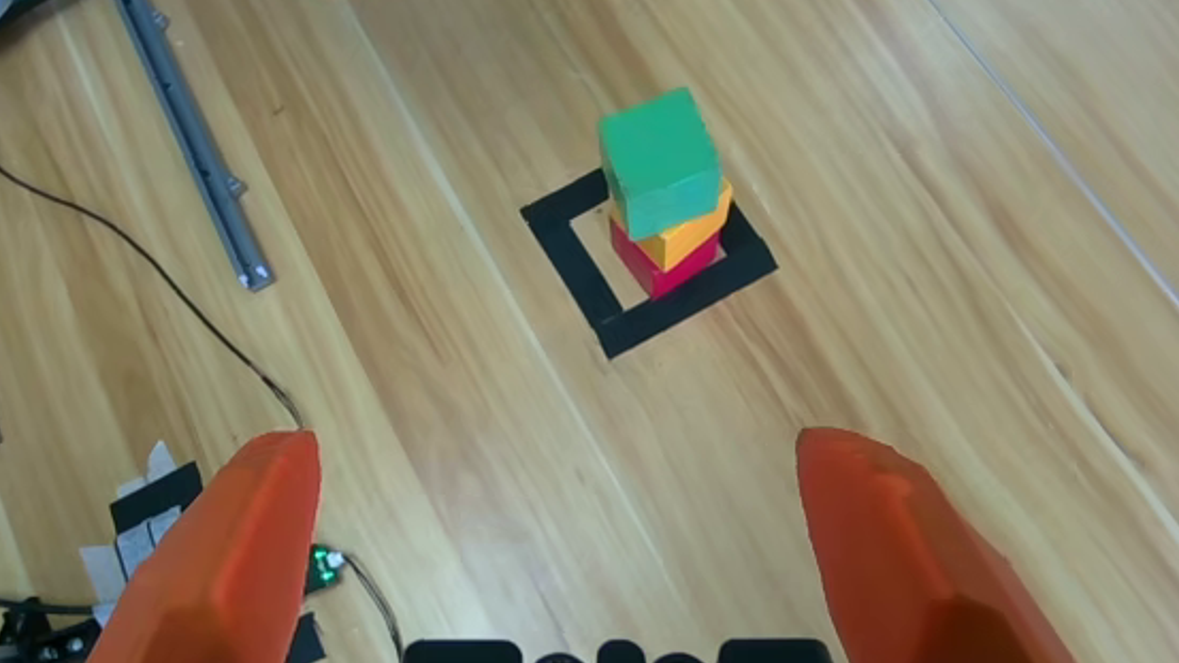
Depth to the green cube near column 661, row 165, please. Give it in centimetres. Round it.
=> It's 34 centimetres away.
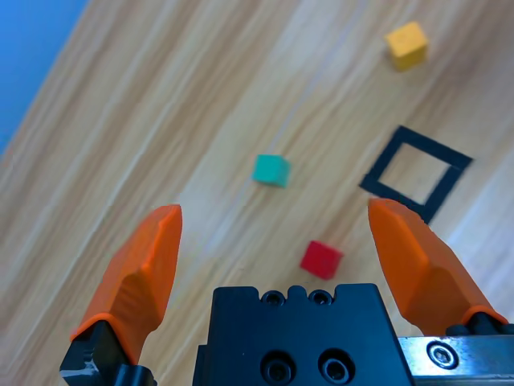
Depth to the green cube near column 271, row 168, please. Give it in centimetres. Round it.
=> It's 46 centimetres away.
